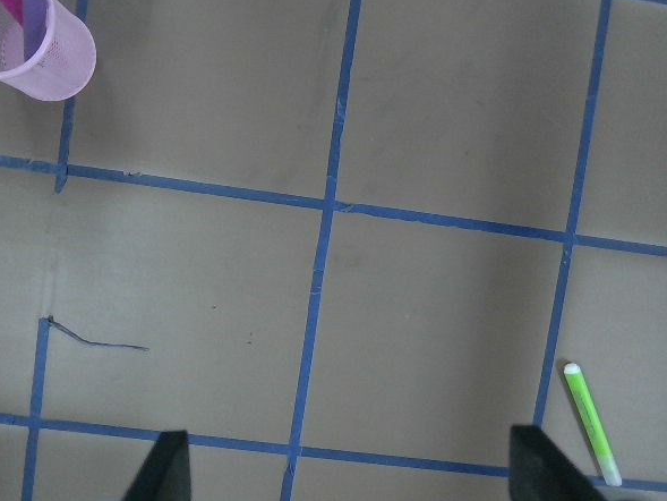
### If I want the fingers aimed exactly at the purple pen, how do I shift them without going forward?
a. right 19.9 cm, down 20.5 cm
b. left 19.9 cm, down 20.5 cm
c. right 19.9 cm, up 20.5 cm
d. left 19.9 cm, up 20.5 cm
d

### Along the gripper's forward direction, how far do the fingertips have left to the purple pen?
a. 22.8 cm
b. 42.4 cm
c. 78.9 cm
a

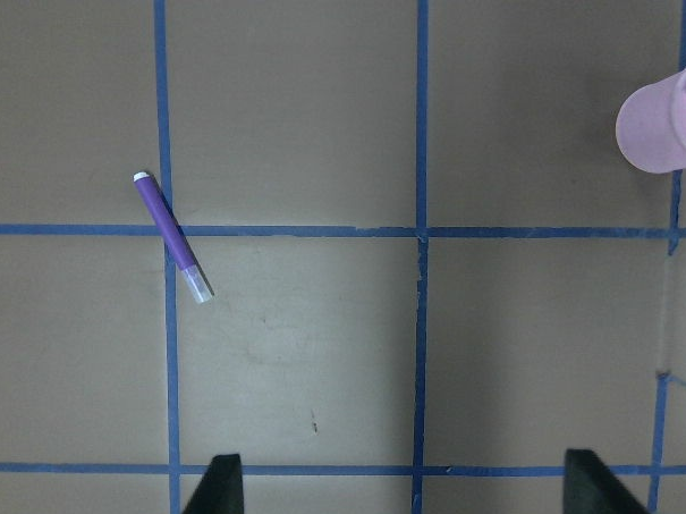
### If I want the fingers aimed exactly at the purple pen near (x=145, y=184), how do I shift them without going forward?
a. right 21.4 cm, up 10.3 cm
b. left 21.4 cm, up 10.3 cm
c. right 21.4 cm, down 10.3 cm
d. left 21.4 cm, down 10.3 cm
b

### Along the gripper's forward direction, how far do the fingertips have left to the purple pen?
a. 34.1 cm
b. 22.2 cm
a

